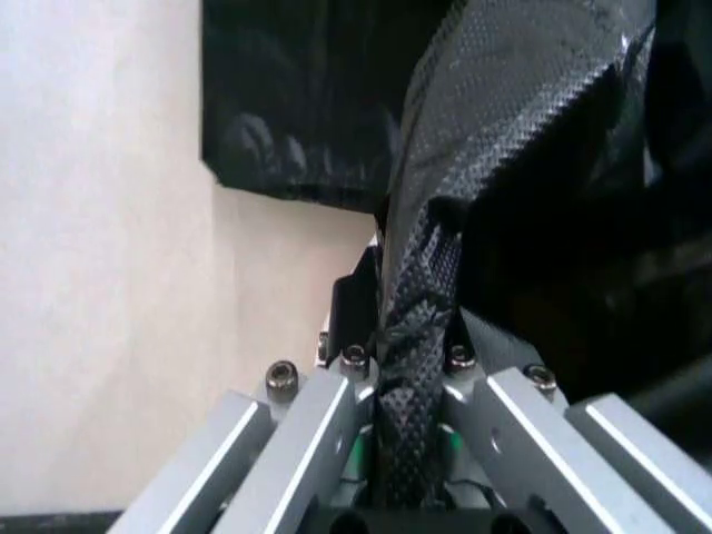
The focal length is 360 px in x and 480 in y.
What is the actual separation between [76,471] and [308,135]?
412mm

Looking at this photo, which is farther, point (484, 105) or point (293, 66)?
point (293, 66)

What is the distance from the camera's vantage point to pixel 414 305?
0.093 metres

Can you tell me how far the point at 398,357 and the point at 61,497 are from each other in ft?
1.724

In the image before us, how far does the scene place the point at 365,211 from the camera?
1.020 ft

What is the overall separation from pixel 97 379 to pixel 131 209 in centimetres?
15.7

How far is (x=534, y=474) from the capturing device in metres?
0.067

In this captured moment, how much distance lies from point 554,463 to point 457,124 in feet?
0.217

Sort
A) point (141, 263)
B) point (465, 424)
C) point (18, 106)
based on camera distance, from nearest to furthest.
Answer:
point (465, 424)
point (18, 106)
point (141, 263)

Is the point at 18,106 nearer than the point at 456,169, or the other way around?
the point at 456,169

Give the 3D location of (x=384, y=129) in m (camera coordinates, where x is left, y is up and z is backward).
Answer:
(-0.023, 0.079, -0.271)

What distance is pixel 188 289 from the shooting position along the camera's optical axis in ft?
1.170

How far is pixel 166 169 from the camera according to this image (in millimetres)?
308

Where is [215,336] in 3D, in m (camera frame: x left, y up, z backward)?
(0.147, -0.054, -0.383)

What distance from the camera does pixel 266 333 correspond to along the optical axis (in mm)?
394

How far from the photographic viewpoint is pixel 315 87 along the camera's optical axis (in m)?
0.246

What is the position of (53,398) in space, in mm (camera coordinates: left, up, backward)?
(313, -102, -374)

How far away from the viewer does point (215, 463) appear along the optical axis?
0.220 ft

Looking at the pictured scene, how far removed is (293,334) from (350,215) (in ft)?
0.395

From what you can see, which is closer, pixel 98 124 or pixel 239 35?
pixel 239 35

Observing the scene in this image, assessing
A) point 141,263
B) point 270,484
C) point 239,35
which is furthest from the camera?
point 141,263

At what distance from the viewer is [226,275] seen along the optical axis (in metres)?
0.359

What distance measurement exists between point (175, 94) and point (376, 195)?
173 millimetres
